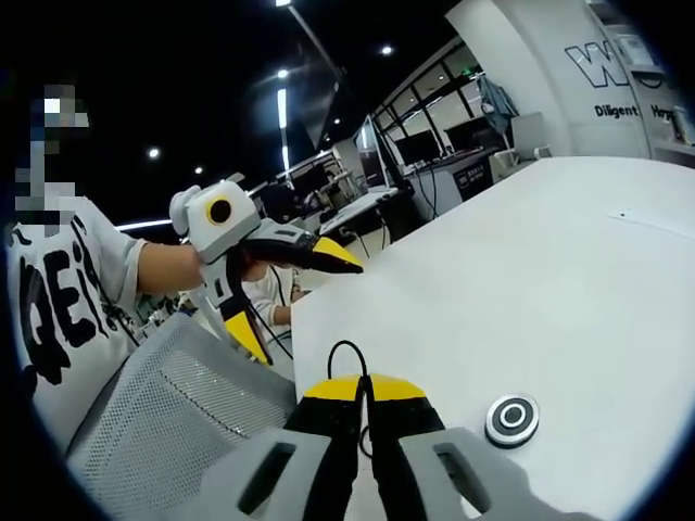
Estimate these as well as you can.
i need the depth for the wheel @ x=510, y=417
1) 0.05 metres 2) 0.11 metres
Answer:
2)
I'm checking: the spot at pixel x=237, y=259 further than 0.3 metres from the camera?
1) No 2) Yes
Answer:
1)
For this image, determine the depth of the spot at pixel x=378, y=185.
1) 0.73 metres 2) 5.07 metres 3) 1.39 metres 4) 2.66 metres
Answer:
1)
